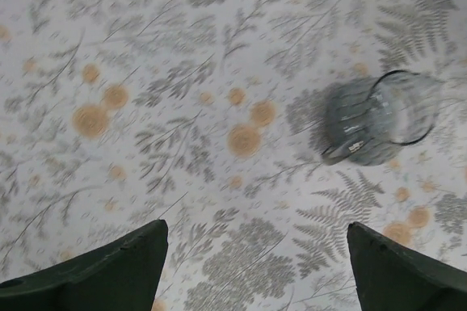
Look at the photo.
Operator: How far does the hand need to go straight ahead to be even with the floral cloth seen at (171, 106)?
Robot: approx. 239 millimeters
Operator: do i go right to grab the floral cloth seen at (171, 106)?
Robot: nope
